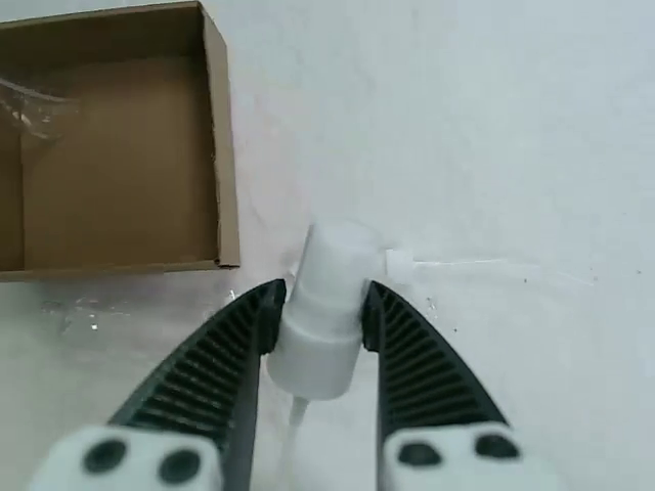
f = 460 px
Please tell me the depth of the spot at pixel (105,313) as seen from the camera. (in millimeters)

322 mm

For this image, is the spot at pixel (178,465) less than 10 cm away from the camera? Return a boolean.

True

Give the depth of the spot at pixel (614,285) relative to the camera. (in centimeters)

31.4 cm

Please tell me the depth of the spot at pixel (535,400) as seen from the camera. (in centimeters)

30.9 cm

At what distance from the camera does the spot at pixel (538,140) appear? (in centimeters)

32.8 cm

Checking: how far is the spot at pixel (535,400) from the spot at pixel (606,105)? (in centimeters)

21.1 cm

